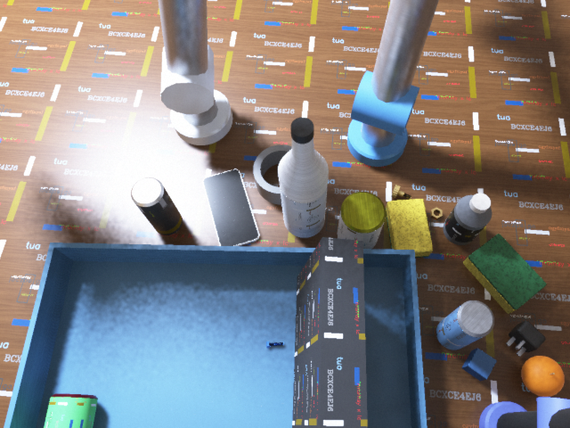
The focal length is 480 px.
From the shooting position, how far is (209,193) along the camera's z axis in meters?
0.916

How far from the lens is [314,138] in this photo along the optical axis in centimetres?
96.4

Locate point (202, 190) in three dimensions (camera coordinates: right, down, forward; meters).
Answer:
(-0.156, -0.045, 0.929)

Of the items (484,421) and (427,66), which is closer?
(484,421)

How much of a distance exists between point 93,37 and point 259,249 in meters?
0.658

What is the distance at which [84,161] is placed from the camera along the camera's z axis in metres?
0.966

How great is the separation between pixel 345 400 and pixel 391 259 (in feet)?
0.957

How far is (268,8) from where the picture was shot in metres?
1.108

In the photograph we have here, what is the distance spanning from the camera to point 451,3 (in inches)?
43.07

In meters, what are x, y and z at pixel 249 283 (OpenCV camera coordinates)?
(-0.061, 0.120, 0.849)

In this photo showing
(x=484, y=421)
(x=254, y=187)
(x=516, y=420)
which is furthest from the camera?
(x=254, y=187)

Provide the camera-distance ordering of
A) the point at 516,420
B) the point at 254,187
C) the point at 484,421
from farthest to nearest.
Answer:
the point at 254,187
the point at 484,421
the point at 516,420

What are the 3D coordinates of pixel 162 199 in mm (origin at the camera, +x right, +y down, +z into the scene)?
(-195, -24, 785)

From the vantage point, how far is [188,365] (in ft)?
2.620

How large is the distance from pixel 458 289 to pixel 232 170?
0.468 metres

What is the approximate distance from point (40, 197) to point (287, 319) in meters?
0.523

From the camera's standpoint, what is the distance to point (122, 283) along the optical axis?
0.859 meters

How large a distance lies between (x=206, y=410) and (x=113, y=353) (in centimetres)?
18.2

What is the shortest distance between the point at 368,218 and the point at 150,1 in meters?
0.756

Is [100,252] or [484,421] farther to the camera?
[100,252]

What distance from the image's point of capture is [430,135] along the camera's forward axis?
37.64 inches

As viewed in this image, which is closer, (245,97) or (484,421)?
(484,421)

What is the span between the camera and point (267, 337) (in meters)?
0.810
